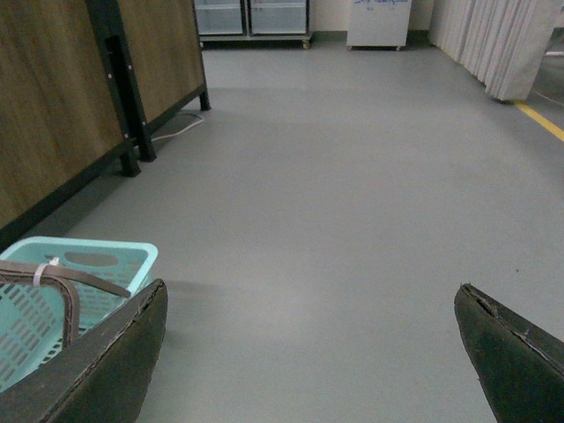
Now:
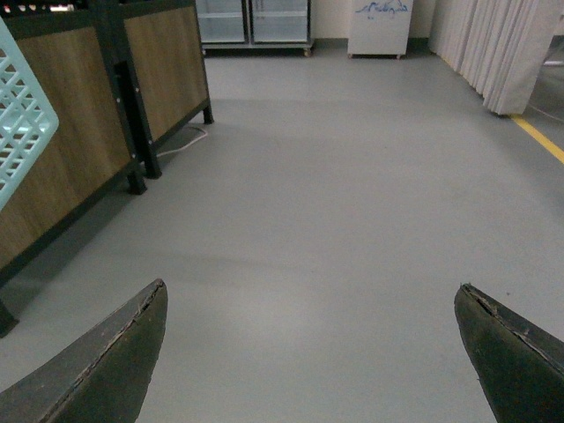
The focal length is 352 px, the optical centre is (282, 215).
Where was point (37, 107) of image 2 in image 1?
moved
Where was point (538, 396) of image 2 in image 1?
on the gripper
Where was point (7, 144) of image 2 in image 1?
out of view
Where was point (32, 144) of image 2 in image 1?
moved
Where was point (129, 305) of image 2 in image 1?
on the gripper
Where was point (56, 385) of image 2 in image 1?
on the gripper
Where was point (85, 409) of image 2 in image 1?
on the gripper
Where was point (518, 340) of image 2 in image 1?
on the gripper
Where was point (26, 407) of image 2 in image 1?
on the gripper
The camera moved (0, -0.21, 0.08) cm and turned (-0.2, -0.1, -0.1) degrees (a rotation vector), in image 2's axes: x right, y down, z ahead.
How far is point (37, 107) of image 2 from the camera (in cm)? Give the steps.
Same point in image 1: it moved, so can't triangulate
Depth by eye ≈ 36.6 cm
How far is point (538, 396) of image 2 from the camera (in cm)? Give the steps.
Same point in image 1: it moves with the camera, so can't triangulate
Depth by eye ≈ 7.1 cm
